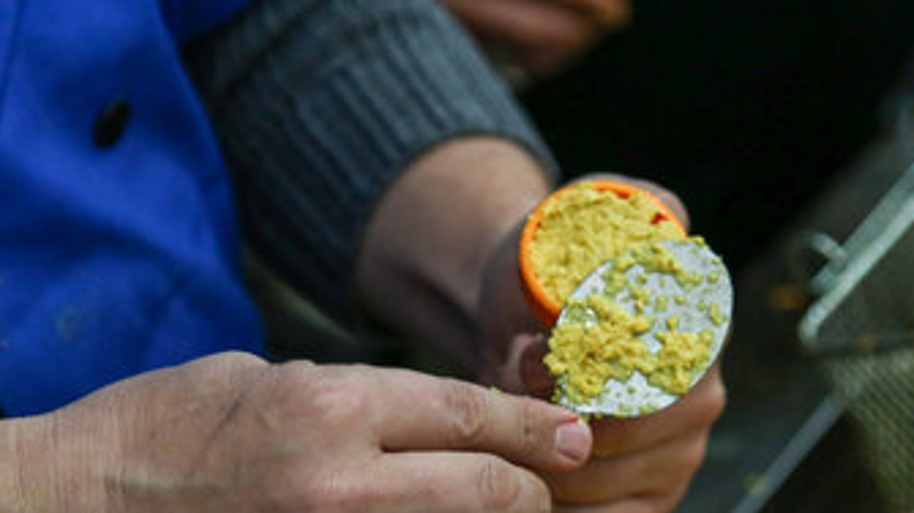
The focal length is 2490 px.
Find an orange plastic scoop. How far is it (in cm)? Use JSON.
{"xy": [582, 241], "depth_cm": 76.7}
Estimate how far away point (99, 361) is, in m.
0.820
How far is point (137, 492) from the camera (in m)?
0.687
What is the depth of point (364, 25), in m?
0.912
